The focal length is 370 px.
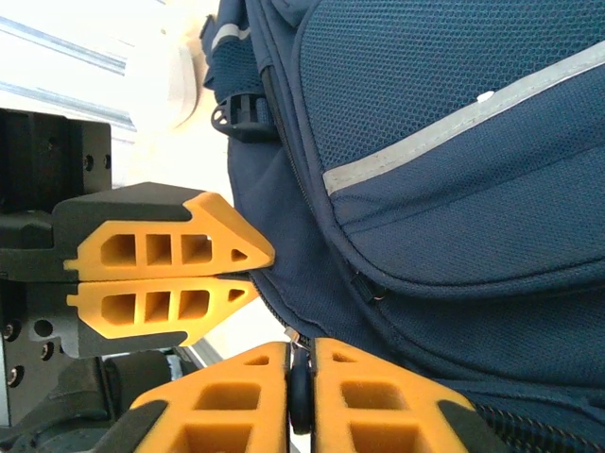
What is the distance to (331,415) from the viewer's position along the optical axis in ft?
0.197

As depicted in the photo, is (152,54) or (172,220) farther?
(152,54)

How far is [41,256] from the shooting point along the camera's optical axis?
10.9 cm

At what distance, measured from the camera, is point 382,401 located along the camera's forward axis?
7.2 centimetres

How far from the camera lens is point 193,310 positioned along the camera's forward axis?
0.125 metres

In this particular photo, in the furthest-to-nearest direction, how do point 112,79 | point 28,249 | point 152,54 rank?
point 112,79 → point 152,54 → point 28,249

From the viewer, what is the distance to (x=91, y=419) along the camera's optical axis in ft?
0.923

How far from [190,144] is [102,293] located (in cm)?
33.0

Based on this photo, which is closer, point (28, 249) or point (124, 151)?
point (28, 249)

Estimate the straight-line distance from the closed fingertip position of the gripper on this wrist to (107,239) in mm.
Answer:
72

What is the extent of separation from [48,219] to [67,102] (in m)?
0.501

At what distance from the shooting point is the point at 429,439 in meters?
0.057

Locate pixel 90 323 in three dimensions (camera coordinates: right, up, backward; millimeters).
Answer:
(-66, -30, -114)

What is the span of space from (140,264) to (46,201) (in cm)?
4.5

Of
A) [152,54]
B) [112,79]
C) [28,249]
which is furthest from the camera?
[112,79]

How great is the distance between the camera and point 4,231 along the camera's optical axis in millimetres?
109

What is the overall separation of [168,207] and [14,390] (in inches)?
2.74

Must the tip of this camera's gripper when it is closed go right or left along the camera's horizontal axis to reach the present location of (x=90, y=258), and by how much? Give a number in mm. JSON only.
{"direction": "left", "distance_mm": 67}

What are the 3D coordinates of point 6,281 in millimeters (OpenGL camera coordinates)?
(-88, -17, -108)

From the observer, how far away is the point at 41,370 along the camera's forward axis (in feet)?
0.382

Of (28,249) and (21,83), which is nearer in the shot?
(28,249)

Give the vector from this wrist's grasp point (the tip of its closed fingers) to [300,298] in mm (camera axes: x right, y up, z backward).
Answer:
(-3, 8, -45)

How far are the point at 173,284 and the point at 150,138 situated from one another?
43.2 centimetres

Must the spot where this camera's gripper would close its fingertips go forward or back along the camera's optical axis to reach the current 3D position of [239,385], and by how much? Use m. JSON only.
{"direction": "back", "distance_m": 0.023}

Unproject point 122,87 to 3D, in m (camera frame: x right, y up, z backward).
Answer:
(-0.272, 0.208, -0.549)

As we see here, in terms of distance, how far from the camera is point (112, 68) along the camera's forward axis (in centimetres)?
53.1

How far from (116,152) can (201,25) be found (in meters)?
0.263
